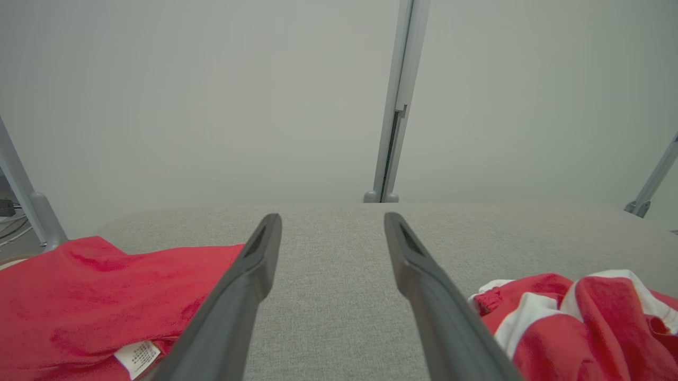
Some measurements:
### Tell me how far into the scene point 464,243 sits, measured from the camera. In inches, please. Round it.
15 in

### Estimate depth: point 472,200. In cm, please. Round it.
87 cm

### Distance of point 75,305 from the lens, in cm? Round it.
20 cm

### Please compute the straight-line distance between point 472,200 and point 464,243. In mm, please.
566 mm

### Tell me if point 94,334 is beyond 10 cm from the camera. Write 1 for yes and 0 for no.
1

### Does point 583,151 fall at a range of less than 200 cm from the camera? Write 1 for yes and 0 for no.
1

